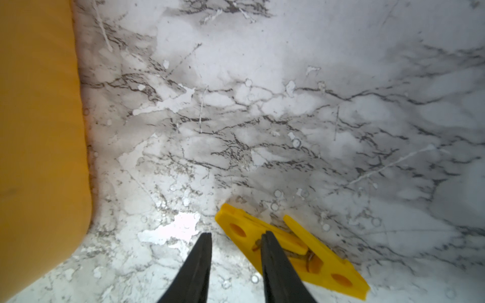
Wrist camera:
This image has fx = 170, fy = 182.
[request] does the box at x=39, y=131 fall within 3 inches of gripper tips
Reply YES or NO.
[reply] NO
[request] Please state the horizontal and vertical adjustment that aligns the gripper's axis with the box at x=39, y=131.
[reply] 4.2 inches to the left, then 2.1 inches up
